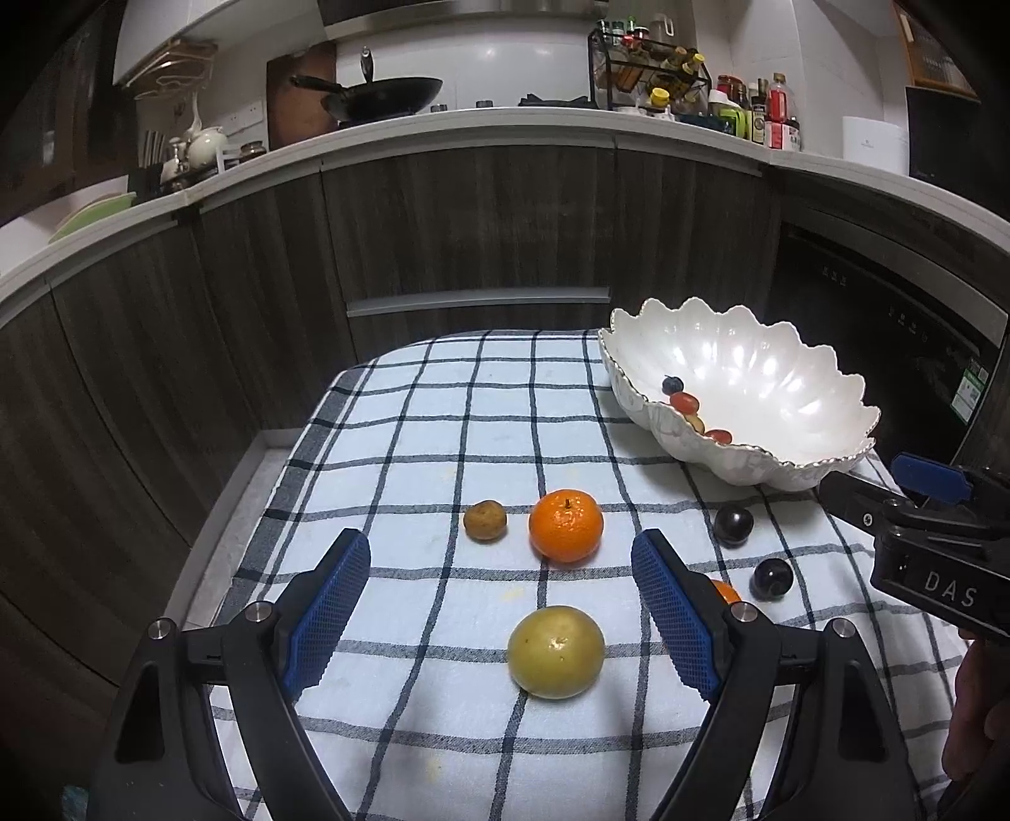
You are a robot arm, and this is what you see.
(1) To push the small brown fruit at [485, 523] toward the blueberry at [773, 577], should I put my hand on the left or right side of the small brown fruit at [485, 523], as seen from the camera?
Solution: left
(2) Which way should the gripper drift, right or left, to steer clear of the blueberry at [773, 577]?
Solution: left
